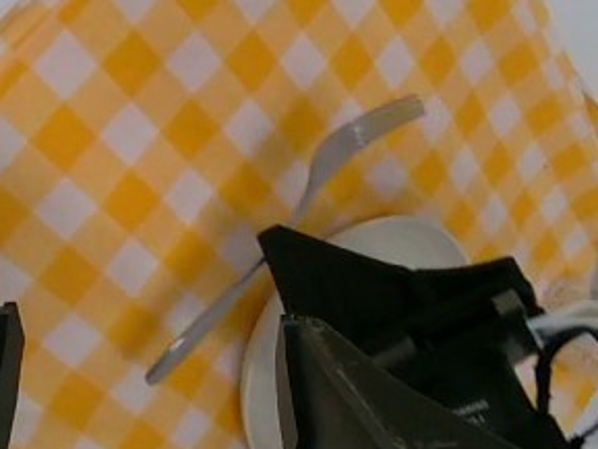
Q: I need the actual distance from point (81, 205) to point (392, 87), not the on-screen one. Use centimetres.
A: 21cm
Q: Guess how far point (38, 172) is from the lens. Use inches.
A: 15in
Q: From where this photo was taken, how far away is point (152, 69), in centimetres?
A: 41cm
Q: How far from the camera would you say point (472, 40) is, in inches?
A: 22in
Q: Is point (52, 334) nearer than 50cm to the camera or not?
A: Yes
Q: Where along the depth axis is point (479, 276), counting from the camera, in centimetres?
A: 35cm
